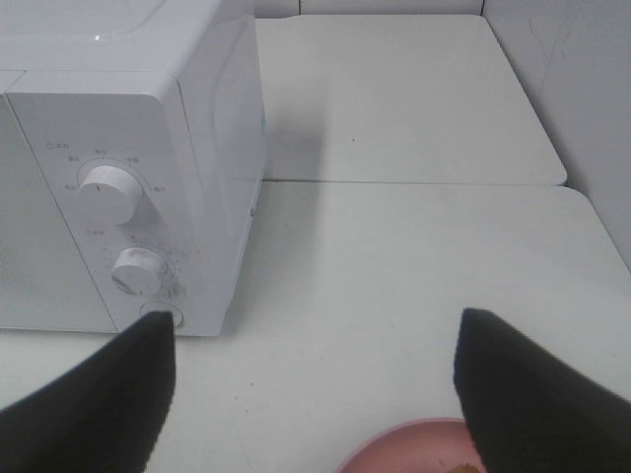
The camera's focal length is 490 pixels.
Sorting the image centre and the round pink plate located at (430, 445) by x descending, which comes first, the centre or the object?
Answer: the object
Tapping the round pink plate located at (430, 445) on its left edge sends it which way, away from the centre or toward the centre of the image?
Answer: away from the centre
